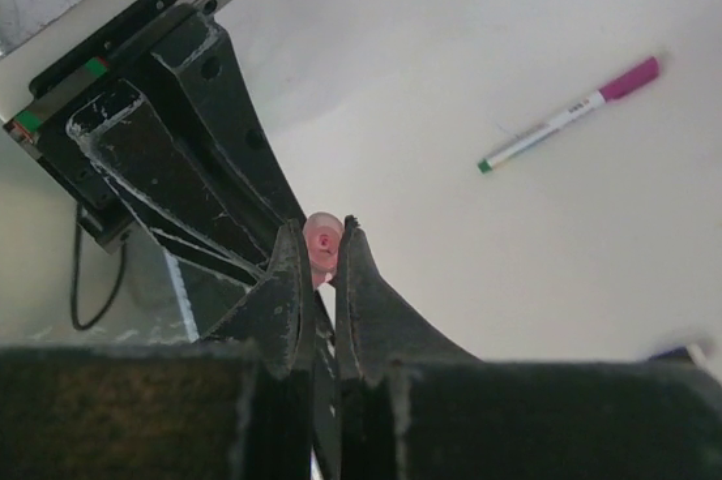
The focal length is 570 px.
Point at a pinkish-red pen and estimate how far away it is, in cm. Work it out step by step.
Position in the image: (644, 72)
Edges: (479, 169), (658, 64)
Size in the image = √((658 − 479)² + (169 − 64)²) = 208 px
Actual size ≈ 14.1 cm
Depth = focal length × actual size ÷ size in the image = 570 × 14.1 ÷ 208 = 38.6 cm
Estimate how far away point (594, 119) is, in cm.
40.4
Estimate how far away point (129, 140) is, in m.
0.157
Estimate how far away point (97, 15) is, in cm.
15.7
